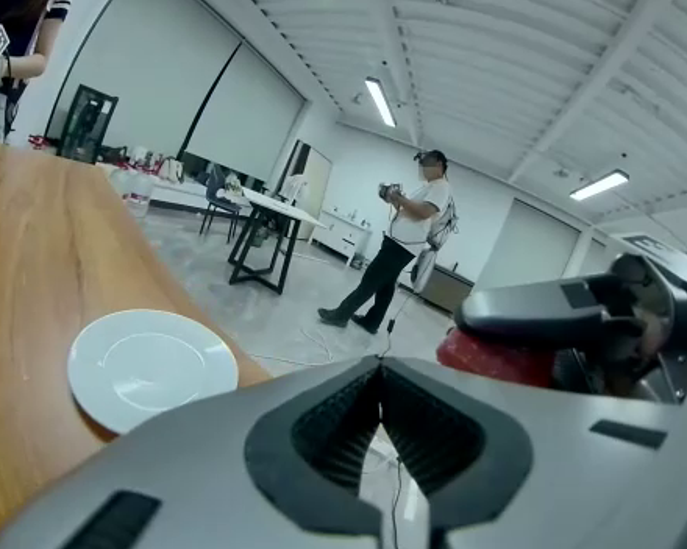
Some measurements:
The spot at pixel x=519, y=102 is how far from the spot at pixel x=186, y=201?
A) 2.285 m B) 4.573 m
B
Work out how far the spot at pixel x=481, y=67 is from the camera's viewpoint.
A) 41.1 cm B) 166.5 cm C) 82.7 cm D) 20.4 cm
B
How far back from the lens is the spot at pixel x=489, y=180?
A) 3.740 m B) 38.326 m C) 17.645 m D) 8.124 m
A
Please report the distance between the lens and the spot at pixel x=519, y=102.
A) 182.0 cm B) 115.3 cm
A
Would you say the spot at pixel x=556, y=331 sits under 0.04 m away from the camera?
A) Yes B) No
B
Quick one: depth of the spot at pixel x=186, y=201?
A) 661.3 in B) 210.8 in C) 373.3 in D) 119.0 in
D
